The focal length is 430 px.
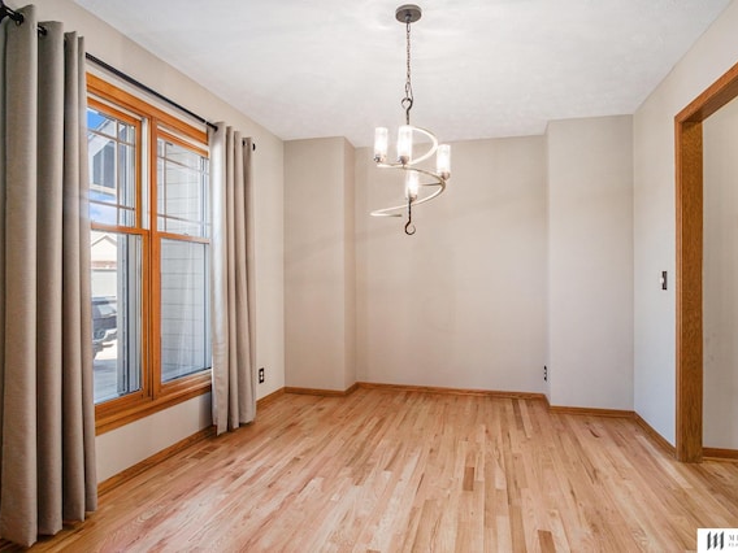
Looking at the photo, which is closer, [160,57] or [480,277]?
[160,57]

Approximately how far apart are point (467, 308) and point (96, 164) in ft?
11.8

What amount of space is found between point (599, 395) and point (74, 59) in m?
4.69

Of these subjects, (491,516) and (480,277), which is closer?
(491,516)

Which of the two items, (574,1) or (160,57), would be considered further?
(160,57)

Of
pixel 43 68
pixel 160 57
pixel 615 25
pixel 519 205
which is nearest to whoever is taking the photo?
pixel 43 68

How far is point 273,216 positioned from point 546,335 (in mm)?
3162

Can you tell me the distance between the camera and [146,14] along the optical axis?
2515 mm

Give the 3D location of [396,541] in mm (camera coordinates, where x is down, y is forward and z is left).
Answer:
(1301, 2102, -138)

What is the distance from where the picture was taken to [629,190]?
156 inches

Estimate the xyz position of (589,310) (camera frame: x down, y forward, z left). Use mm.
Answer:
(326, 4038, -2088)

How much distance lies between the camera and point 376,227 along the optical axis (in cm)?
501

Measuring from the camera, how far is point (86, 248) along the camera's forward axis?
2335 millimetres

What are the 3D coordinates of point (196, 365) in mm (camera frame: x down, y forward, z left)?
(750, 3640, 1448)

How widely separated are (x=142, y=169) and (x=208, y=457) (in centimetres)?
209

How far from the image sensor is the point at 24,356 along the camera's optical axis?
2018 millimetres

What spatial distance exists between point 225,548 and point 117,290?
175 centimetres

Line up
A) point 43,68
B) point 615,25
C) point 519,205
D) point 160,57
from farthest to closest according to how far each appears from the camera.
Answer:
1. point 519,205
2. point 160,57
3. point 615,25
4. point 43,68

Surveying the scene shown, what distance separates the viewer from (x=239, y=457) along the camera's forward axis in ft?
10.2

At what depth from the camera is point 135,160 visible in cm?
297

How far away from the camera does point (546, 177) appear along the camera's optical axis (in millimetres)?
4448

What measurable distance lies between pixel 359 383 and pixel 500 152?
3.06m

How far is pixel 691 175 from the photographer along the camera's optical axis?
9.69ft
